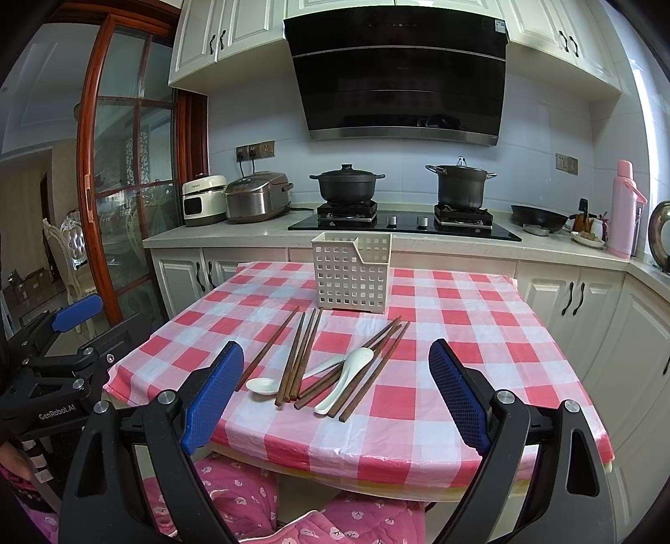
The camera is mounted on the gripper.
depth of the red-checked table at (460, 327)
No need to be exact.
~0.44m.
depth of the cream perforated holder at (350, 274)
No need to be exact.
~0.49m.
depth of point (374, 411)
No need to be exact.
~0.28m.
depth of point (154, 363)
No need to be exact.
~0.35m.
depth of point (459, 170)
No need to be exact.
~0.79m.
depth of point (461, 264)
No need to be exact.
~0.69m.
